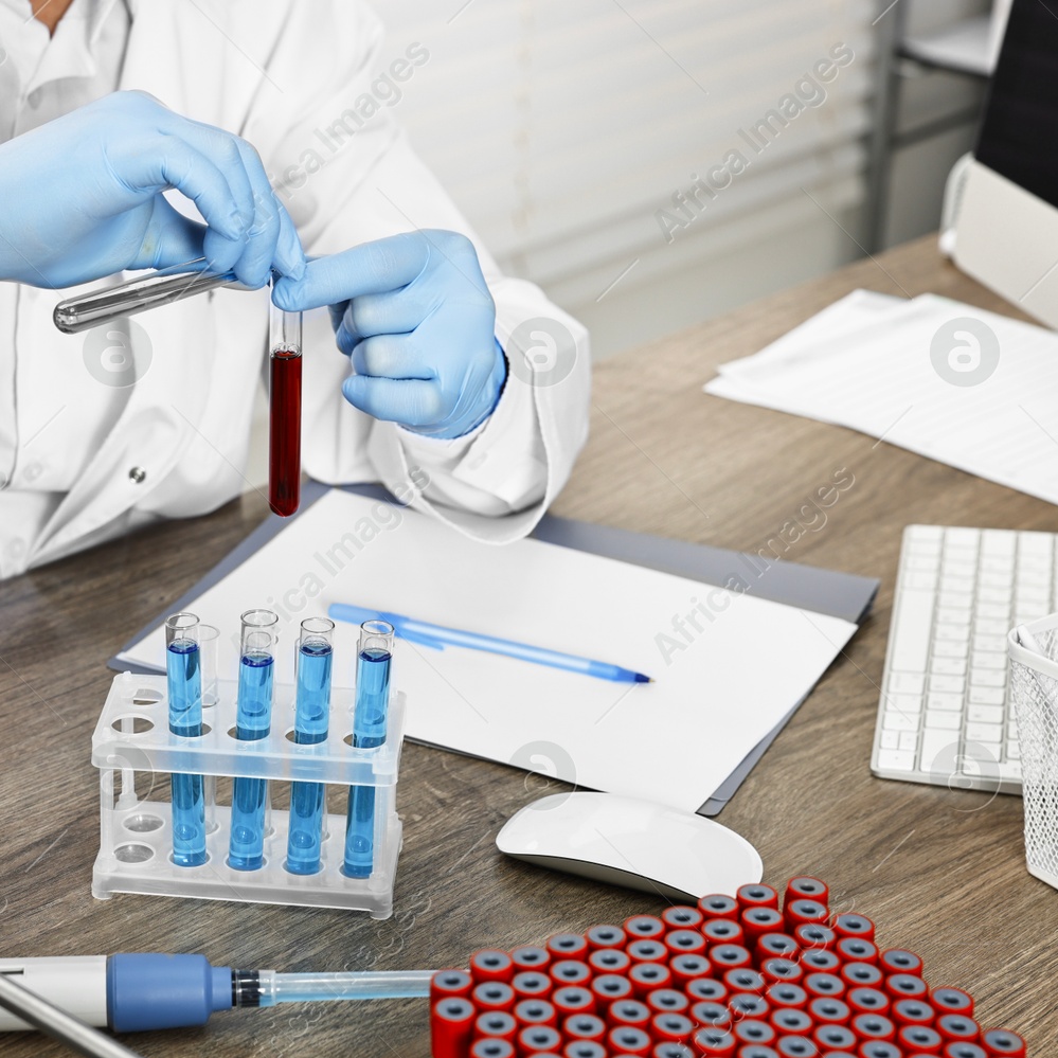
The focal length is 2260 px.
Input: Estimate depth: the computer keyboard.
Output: Looking through the camera, the computer keyboard is about 98.0 cm away.
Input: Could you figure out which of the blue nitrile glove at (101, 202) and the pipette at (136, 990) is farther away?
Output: Of the blue nitrile glove at (101, 202) and the pipette at (136, 990), the camera is farther from the blue nitrile glove.
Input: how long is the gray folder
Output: Along its longest axis, the gray folder measures 30.8 cm.
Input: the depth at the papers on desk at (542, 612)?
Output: The camera is separated from the papers on desk at (542, 612) by 101.3 cm.
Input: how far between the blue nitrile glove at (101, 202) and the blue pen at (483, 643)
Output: The blue nitrile glove at (101, 202) and the blue pen at (483, 643) are 25.1 cm apart.
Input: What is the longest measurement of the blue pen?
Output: Based on the photo, the length of the blue pen is estimated at 14.2 cm.
